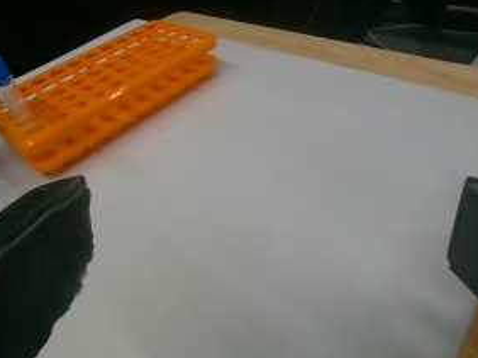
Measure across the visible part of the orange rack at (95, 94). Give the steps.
Actual span ≈ 24.0 cm
Edge pixels: (8, 143), (213, 36)
Apparent span = √((213 − 8)² + (143 − 36)²) = 231 px
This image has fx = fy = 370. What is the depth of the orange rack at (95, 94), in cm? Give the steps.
Distance = focal length × actual span ÷ apparent span = 370 × 24.0 ÷ 231 = 38.4 cm
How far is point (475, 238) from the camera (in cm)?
7.7
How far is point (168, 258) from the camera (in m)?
0.265
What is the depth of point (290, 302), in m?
0.228
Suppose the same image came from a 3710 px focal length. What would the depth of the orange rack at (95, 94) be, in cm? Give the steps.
Distance = focal length × actual span ÷ apparent span = 3710 × 24.0 ÷ 231 = 385.5 cm
